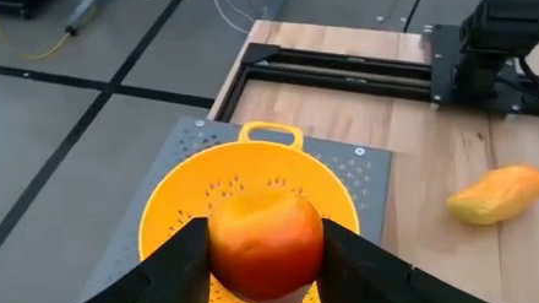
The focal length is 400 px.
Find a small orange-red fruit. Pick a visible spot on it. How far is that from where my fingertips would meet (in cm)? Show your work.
Where the fingertips would meet: pixel (264, 239), depth ~ 11.0 cm
Small orange-red fruit: pixel (263, 241), depth ~ 8.6 cm
Forward = object depth - fingertip depth = 8.6 - 11.0 = -2.4 cm
Right of the fingertips ~ -0.2 cm
Down from the fingertips ~ -0.4 cm
Distance = sqrt(forward**2 + right**2 + down**2) = sqrt((-2.4)**2 + (-0.2)**2 + (-0.4)**2) = 2.4 cm
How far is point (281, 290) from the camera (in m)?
0.088
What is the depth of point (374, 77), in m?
0.664
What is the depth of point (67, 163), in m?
1.777
